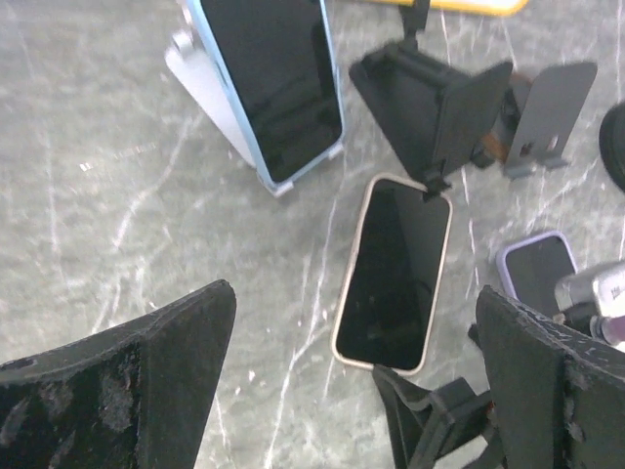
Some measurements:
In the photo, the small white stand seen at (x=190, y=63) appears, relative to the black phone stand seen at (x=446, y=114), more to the left.
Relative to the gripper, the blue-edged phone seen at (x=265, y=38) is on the left.
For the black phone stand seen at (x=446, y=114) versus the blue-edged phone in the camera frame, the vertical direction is down.
